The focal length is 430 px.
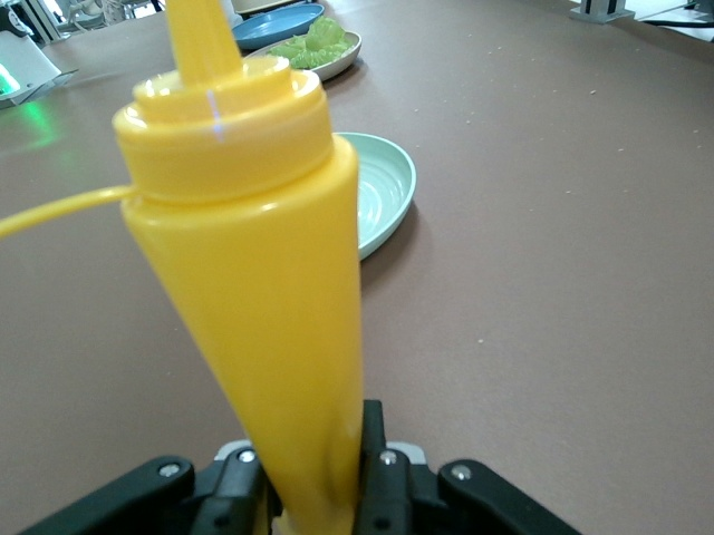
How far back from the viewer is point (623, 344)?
0.702ft

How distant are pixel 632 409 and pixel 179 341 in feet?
0.838

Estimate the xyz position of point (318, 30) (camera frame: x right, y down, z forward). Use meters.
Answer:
(-0.058, -0.338, 0.607)

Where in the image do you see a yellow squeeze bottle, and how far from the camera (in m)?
(251, 280), 0.065 m

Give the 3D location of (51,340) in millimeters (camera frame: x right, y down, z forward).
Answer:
(-221, 51, 307)

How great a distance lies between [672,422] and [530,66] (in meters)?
0.438

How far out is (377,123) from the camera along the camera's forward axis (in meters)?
0.463

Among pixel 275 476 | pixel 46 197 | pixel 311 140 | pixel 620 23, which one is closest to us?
pixel 311 140

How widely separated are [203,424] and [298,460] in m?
0.149

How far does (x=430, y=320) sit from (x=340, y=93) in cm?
39.6

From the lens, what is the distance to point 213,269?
6.3cm

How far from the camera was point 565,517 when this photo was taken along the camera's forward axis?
16.6 cm

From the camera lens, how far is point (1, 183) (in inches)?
21.90

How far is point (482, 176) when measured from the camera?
0.348m

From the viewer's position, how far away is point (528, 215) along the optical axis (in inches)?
11.86

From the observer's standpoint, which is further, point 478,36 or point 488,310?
point 478,36

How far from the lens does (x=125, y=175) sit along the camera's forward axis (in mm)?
494

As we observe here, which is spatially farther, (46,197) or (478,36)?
(478,36)
